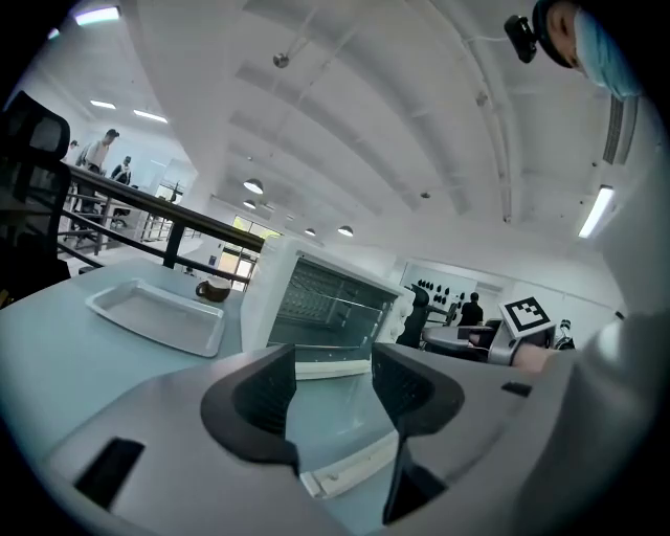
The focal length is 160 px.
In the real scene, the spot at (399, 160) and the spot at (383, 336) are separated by 3.7 meters, point to point.
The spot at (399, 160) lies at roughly 2.9 meters from the camera.
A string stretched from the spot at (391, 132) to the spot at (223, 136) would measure 3.8 meters.
